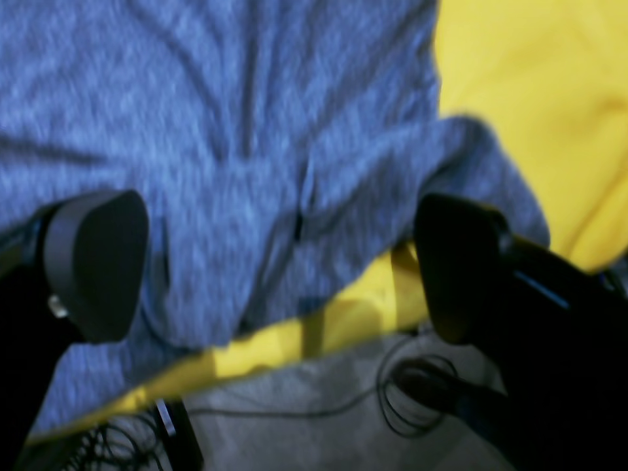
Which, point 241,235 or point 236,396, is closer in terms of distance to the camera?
point 241,235

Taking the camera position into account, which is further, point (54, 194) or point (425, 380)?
point (425, 380)

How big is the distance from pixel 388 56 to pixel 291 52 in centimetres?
4.5

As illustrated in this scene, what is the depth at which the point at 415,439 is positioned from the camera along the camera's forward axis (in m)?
0.978

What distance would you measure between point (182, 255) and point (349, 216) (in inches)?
2.89

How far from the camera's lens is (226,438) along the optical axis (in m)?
0.900

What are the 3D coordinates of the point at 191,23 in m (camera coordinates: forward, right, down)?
(0.160, -0.055, -0.096)

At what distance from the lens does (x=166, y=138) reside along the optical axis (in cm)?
15.8

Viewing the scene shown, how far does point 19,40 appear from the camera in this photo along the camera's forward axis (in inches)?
6.24

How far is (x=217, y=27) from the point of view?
6.35 inches

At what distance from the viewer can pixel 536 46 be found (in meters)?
0.188

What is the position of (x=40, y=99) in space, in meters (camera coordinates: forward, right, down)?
(0.155, -0.123, -0.061)

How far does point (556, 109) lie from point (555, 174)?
0.033 metres

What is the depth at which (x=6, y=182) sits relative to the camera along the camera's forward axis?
0.503 ft

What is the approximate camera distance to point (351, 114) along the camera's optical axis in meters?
0.164

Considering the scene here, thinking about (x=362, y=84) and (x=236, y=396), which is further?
(x=236, y=396)

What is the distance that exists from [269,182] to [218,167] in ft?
0.080

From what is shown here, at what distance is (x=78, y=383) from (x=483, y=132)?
0.201m

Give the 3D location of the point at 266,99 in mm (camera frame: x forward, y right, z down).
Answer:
(161, -22, -61)

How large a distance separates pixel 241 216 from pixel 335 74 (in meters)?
0.079

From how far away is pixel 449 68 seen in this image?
0.179 meters
